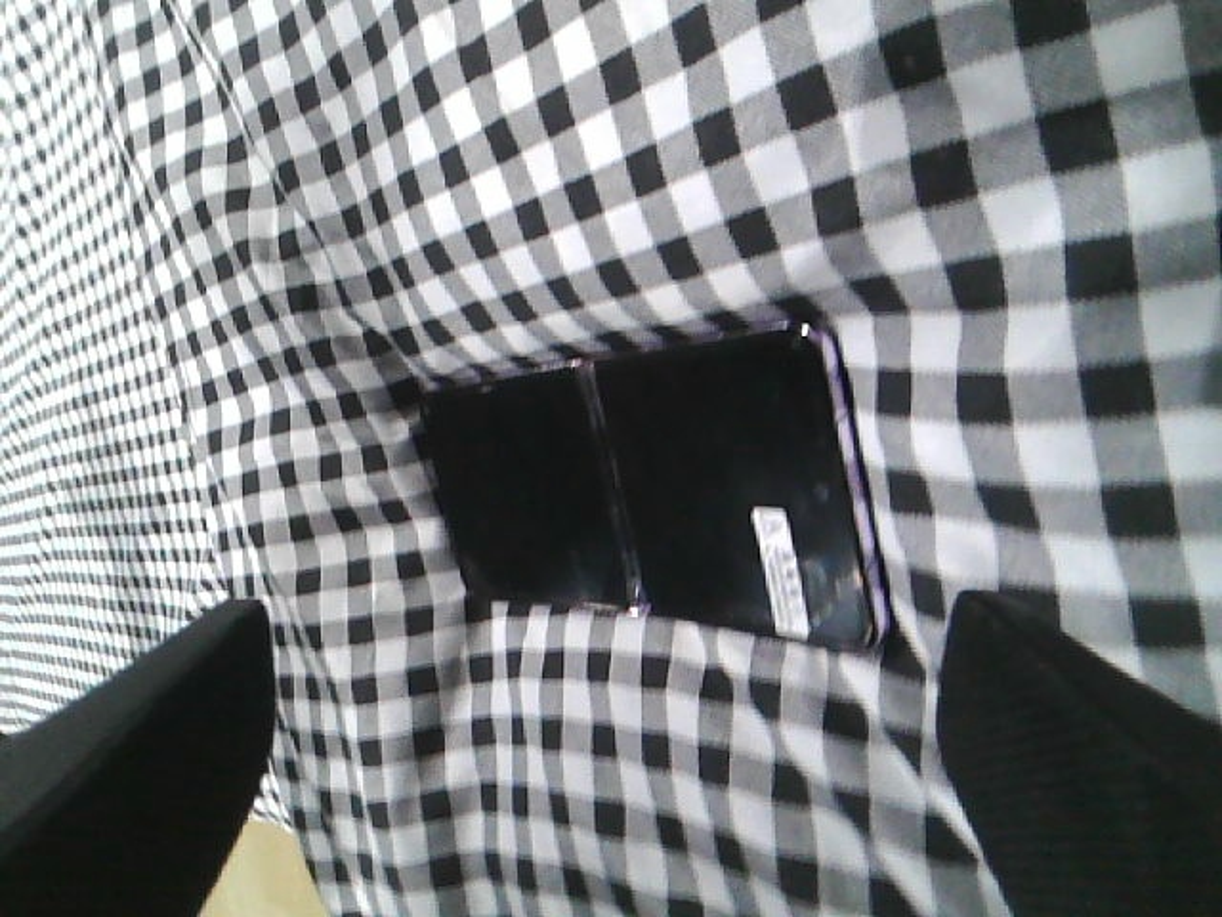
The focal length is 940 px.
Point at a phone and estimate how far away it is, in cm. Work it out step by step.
Location: (680, 478)
Edges: (627, 353), (672, 615)
Apparent span = √((672 − 627)² + (615 − 353)²) = 266 px
True span ≈ 7.4 cm
Distance = focal length × true span ÷ apparent span = 940 × 7.4 ÷ 266 = 26.2 cm
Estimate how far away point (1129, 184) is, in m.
0.149
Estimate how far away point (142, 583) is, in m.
0.710
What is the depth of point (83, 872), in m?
0.066
